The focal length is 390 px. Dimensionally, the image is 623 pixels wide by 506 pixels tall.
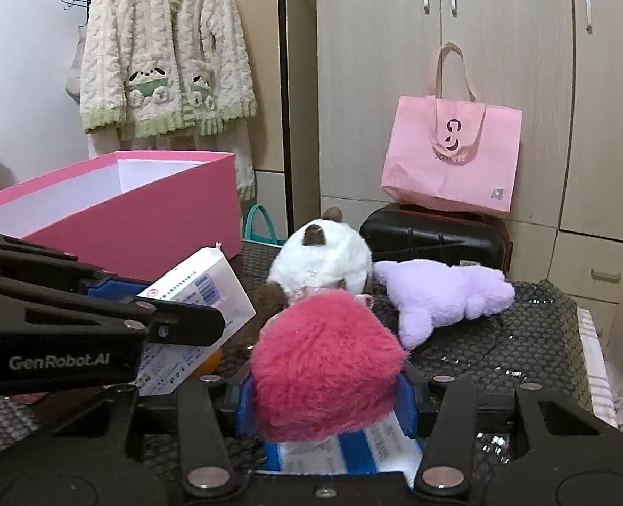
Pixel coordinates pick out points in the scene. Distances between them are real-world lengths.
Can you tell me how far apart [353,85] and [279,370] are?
1.044 m

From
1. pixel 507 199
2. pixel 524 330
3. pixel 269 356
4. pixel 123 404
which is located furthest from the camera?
pixel 507 199

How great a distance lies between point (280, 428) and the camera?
11.6cm

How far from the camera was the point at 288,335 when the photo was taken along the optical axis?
0.416 ft

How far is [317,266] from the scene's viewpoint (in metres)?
0.290

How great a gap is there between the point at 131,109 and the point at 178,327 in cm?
100.9

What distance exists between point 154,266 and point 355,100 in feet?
2.887

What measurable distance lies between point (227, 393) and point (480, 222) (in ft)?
2.938

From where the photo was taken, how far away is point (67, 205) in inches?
16.39

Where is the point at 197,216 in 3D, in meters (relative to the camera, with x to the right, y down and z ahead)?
(-0.106, -0.035, 0.360)

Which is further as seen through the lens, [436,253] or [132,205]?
[436,253]

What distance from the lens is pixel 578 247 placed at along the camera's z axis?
907mm

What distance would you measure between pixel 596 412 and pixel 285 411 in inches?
8.85

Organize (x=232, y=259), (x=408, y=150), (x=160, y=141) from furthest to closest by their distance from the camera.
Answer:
(x=160, y=141) → (x=408, y=150) → (x=232, y=259)

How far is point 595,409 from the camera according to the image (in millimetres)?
202

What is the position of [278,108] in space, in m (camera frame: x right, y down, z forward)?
(-0.113, -0.484, 1.270)

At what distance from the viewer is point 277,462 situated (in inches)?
6.82

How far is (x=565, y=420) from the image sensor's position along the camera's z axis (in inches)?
2.68

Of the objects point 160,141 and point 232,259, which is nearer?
point 232,259

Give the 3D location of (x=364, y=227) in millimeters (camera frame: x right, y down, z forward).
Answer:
(126, -62, 946)

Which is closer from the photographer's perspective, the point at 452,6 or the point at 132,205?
the point at 132,205

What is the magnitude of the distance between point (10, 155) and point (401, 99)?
139.8cm

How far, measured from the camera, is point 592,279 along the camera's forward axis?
35.97 inches
